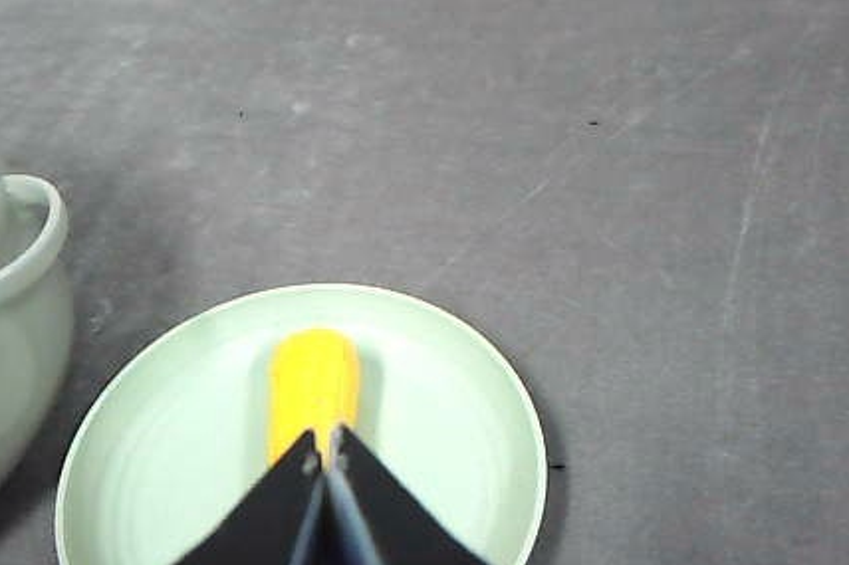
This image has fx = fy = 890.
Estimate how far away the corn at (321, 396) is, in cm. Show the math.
Actual size ≈ 3.7 cm
Opposite edges: (269, 395), (357, 398)
Size in the image = √((357 − 269)² + (398 − 395)²) = 88 px
Depth = focal length × actual size ÷ size in the image = 890 × 3.7 ÷ 88 = 37.4 cm
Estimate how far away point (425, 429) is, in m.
0.390
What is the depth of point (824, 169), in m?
0.479
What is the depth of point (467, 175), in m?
0.516
